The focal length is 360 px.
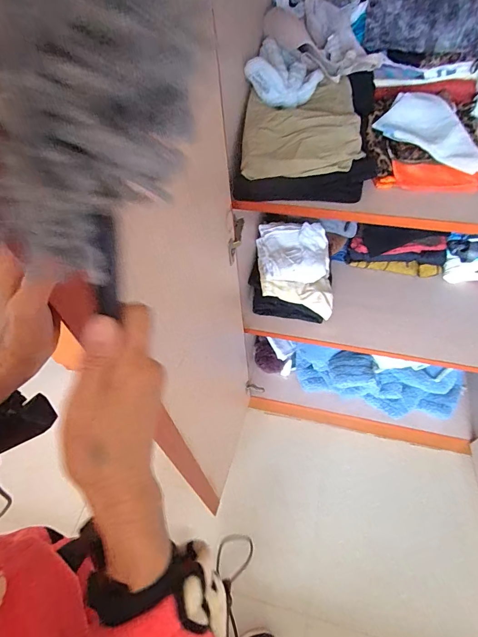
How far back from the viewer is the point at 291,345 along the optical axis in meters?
1.353

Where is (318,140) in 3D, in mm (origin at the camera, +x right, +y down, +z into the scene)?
(144, -325, 648)

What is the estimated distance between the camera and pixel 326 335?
3.432 feet

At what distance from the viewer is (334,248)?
1.184m

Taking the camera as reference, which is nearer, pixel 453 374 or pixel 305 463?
pixel 453 374

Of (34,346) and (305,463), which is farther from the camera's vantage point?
(305,463)

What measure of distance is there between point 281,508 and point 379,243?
1060mm

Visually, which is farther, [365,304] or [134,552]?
[365,304]

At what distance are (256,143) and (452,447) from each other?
1.285 meters

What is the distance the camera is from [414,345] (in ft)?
3.310

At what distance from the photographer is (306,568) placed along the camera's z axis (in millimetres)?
1286

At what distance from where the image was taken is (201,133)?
0.550 m

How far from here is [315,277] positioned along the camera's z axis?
40.86 inches

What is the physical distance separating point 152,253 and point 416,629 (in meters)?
1.390

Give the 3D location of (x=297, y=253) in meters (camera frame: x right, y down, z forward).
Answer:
(0.167, -0.185, 1.006)

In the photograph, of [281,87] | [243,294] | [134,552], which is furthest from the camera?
[243,294]

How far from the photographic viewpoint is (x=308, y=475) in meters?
1.423

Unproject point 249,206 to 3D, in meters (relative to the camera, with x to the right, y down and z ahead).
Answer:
(0.020, -0.214, 0.681)

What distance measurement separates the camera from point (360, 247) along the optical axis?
1118 mm

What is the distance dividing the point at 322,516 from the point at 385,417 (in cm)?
45.0

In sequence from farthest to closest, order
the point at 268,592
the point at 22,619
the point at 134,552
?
the point at 268,592, the point at 22,619, the point at 134,552

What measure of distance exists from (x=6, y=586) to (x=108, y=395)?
169mm

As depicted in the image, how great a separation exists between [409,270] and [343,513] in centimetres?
92.7
